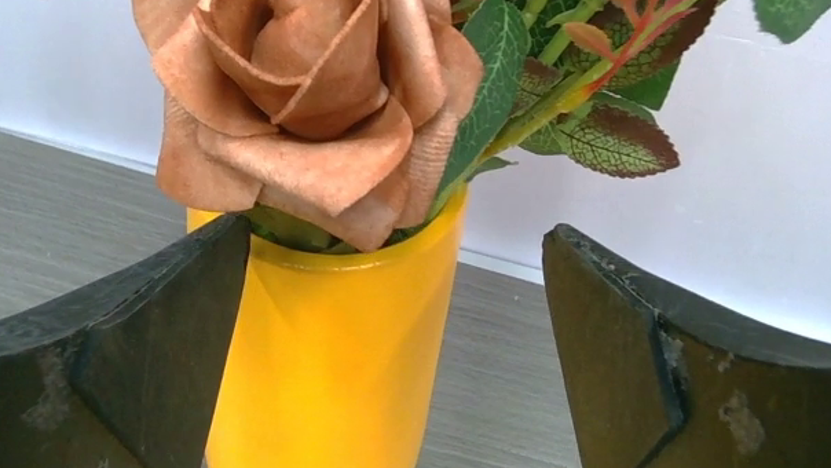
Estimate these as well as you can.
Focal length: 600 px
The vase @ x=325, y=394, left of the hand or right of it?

Left.

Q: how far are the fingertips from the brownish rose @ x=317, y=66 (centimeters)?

7.6 centimeters.

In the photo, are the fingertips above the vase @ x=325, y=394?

Yes.

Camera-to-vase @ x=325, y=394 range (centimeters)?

19.9 centimeters.

